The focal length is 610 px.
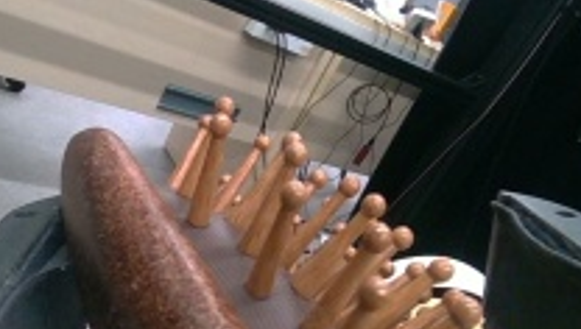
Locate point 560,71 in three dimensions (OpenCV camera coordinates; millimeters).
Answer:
(567, -197, 1371)

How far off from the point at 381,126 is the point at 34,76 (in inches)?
36.48

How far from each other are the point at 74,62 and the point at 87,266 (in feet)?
4.315

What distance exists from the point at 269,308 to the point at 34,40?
1.292 m

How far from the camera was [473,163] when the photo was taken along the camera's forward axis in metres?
1.407

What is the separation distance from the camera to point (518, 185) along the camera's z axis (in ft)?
4.904

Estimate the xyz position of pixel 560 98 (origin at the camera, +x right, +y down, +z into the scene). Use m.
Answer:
(0.582, -0.141, 1.405)

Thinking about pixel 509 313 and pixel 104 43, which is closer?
pixel 509 313

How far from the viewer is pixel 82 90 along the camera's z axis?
52.01 inches

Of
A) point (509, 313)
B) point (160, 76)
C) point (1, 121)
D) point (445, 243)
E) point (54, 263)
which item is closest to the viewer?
point (54, 263)

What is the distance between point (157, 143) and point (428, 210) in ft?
3.338

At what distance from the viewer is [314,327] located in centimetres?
6.1

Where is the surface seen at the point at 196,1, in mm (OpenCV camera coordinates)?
(-204, -350, 1308)

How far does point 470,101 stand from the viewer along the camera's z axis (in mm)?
1374

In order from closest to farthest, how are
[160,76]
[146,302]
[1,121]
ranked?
[146,302] → [160,76] → [1,121]

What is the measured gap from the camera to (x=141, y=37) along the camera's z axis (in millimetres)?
1303

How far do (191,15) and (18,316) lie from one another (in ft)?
4.301

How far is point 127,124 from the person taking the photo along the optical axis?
6.836 ft

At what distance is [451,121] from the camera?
4.595ft

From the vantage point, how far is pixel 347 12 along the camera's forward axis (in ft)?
4.942

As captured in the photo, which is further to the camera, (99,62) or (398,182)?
(398,182)

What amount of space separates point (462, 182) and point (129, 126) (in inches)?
45.78

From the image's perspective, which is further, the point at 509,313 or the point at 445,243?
the point at 445,243
